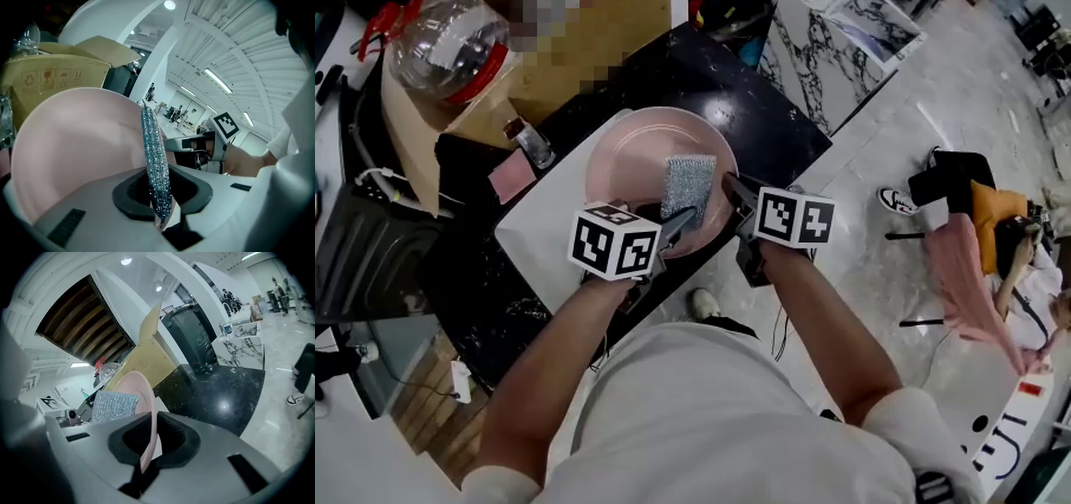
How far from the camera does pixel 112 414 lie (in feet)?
0.32

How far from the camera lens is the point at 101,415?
3.79 inches

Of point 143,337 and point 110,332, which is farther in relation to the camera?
point 110,332

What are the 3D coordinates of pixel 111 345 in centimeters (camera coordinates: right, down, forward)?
(-128.7, -85.2, 176.8)

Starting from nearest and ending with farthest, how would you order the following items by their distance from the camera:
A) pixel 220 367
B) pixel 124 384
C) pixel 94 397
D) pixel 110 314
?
pixel 124 384 → pixel 220 367 → pixel 94 397 → pixel 110 314

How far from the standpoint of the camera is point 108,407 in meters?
0.10

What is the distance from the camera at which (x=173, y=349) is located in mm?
719

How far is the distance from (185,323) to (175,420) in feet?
3.44

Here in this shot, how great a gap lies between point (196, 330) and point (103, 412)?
1170 millimetres

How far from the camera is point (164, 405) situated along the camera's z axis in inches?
12.60

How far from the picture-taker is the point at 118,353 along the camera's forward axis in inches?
82.99

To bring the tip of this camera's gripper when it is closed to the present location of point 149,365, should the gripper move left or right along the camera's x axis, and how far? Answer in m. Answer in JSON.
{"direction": "left", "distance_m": 0.046}

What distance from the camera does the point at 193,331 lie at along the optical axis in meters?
0.82

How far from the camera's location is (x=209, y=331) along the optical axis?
93.0 cm

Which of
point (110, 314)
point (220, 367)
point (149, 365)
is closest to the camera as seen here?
point (220, 367)

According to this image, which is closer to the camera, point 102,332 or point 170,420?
point 170,420

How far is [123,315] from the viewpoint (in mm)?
1136

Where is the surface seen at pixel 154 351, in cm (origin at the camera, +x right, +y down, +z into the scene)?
(-2.1, -16.0, 46.1)

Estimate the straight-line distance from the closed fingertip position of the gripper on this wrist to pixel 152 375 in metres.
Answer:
0.40

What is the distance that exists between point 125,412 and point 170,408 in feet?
0.71

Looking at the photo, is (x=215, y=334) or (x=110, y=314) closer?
(x=215, y=334)

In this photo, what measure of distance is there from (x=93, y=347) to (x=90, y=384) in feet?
7.11

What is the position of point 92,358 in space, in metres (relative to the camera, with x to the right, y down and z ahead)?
(-1.764, -0.474, 1.596)

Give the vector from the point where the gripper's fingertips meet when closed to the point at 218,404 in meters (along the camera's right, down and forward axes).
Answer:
(0.171, 0.024, 0.057)

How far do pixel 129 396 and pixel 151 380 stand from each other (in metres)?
0.40

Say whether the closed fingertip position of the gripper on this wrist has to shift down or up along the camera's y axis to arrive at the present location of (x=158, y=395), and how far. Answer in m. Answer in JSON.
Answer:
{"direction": "down", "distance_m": 0.060}

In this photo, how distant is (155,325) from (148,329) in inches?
5.27
